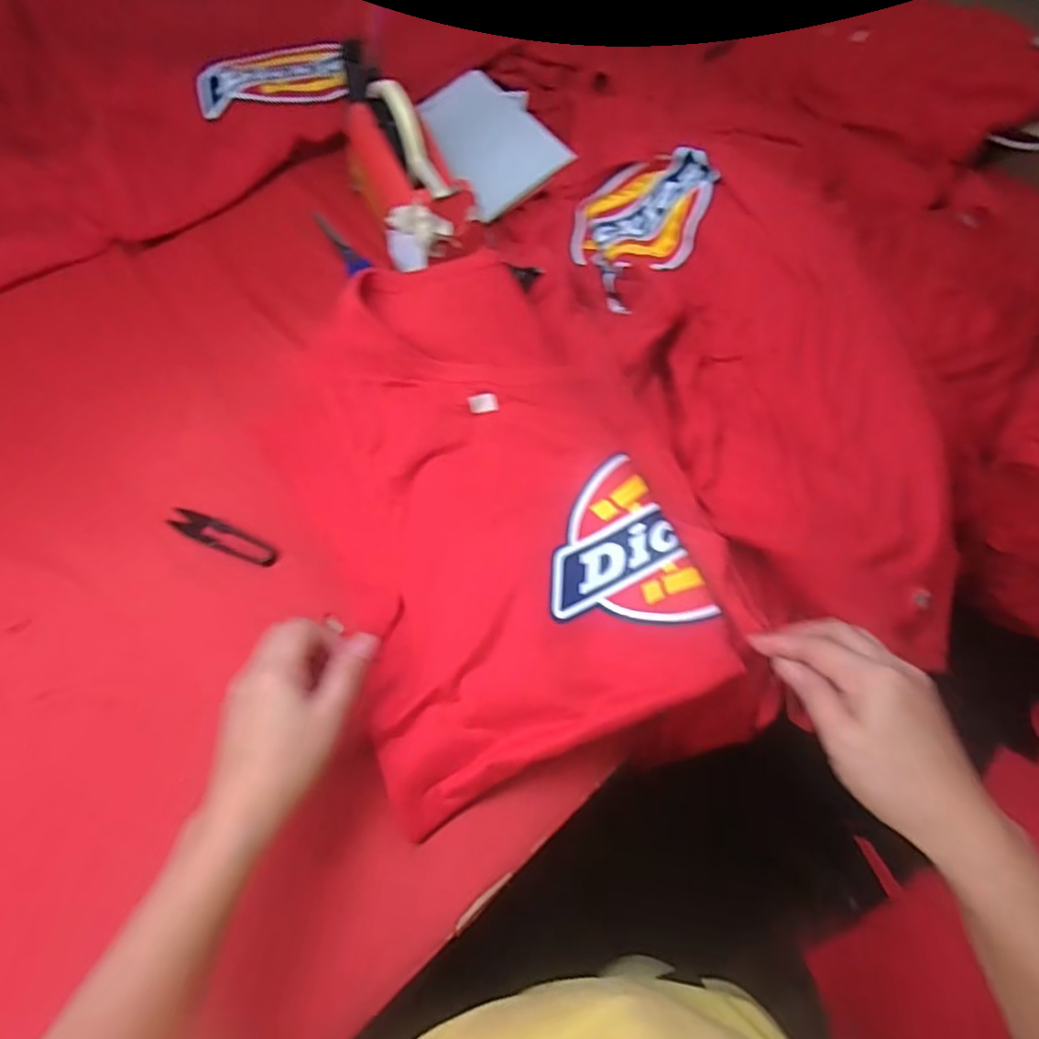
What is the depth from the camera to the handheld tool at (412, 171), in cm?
61.0
